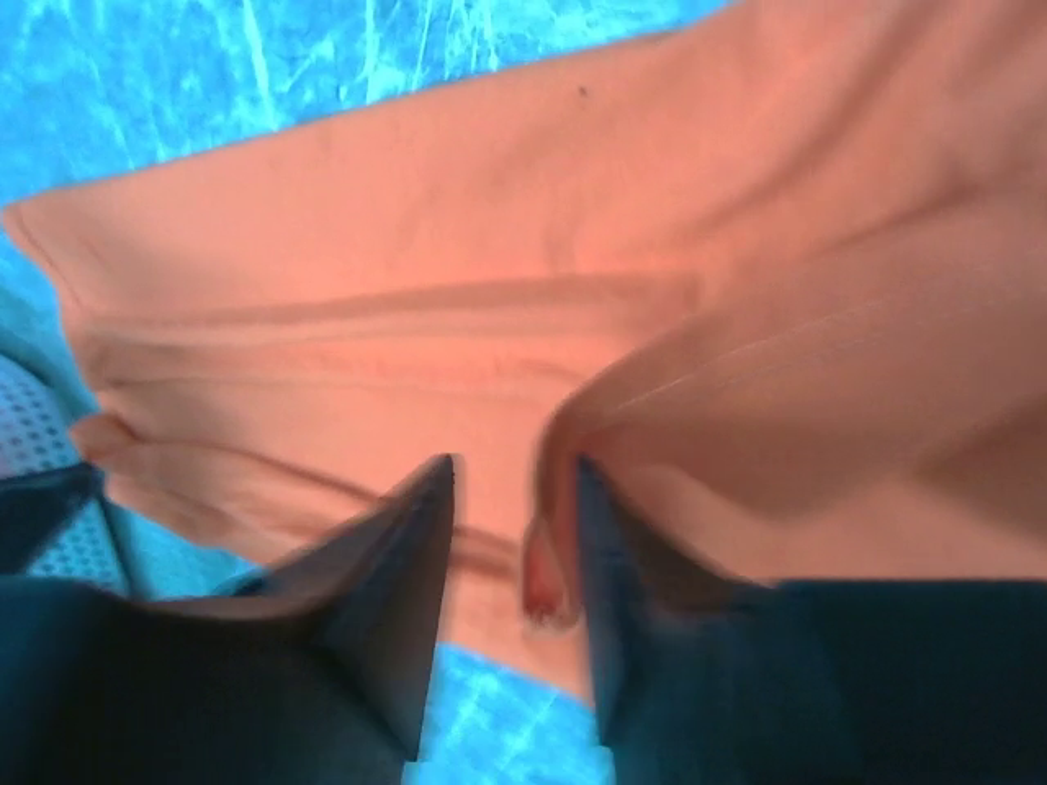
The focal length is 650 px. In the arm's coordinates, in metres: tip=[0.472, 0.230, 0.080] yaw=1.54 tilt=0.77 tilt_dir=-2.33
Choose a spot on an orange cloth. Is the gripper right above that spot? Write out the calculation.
Orange cloth: pixel (728, 254)
Where the gripper would land: (610, 406)
Error right in the picture ≈ 0.025 m
Error up in the picture ≈ 0.044 m
Picture right, in the arm's axes = (cos(yaw), sin(yaw)) = (cos(1.54), sin(1.54)) = (0.031, 1.000)
Picture up, in the arm's axes = (-sin(yaw), cos(yaw)) = (-1.000, 0.031)
Move = error right · picture right + error up · picture up = 0.025 · (0.031, 1.000) + 0.044 · (-1.000, 0.031) = (-0.043, 0.026) m
Goal = tip + move = (0.472, 0.230) + (-0.043, 0.026) = (0.429, 0.256) m
Length of the move = √((-0.043)² + 0.026²) = 0.050 m
Lined up (within 0.02 m)? 0.050 ≥ 0.02, so no
